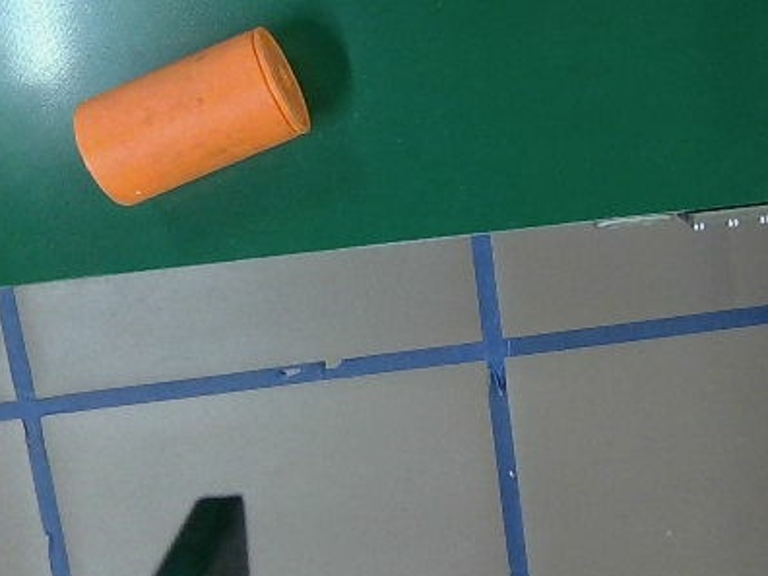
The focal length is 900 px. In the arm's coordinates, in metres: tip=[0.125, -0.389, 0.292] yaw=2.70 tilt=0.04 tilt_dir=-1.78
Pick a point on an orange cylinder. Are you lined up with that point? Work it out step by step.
Orange cylinder: at (225, 103)
Going straight down, the gripper lands at: (479, 257)
Gap right in the picture ≈ -0.100 m
Gap up in the picture ≈ 0.078 m
Picture right, in the arm's axes = (cos(yaw), sin(yaw)) = (cos(2.70), sin(2.70)) = (-0.904, 0.427)
Picture up, in the arm's axes = (-sin(yaw), cos(yaw)) = (-0.427, -0.904)
Move = gap right × picture right + gap up × picture up = -0.100 × (-0.904, 0.427) + 0.078 × (-0.427, -0.904) = (0.057, -0.113) m
Goal = tip + move = (0.125, -0.389) + (0.057, -0.113) = (0.182, -0.502) m
Length of the move = √(0.057² + (-0.113)²) = 0.127 m
Lined up (within 0.02 m)? 0.127 ≥ 0.02, so no
